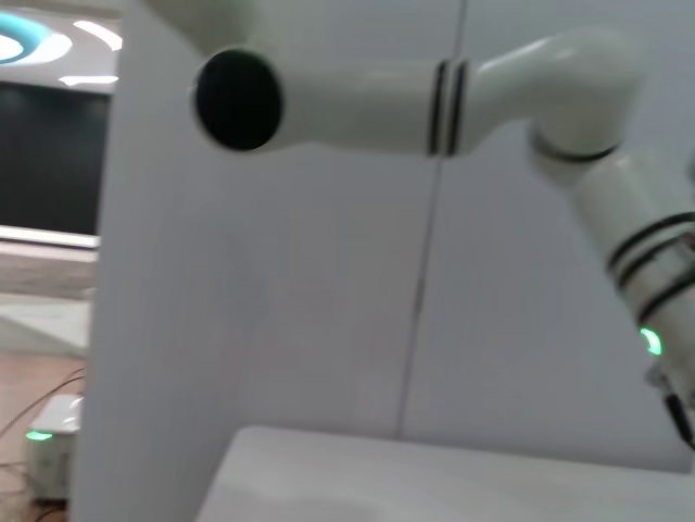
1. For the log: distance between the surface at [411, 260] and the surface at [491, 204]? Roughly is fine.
Approximately 116 mm
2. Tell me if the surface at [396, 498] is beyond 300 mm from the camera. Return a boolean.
True
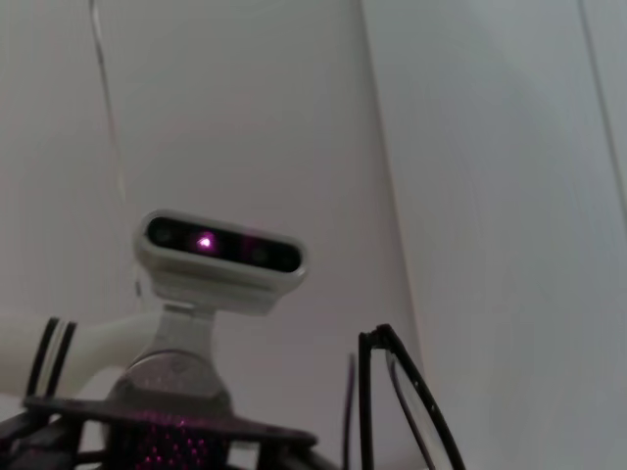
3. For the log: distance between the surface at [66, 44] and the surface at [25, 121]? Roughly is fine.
Approximately 103 mm
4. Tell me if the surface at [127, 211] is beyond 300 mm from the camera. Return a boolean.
True
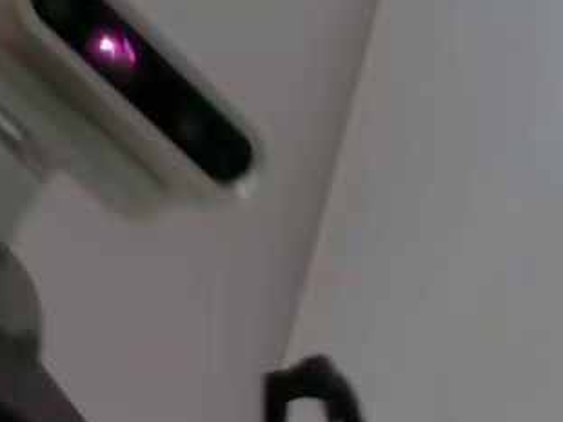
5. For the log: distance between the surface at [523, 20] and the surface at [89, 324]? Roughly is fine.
Approximately 367 mm
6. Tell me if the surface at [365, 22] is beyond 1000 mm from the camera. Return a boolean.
False
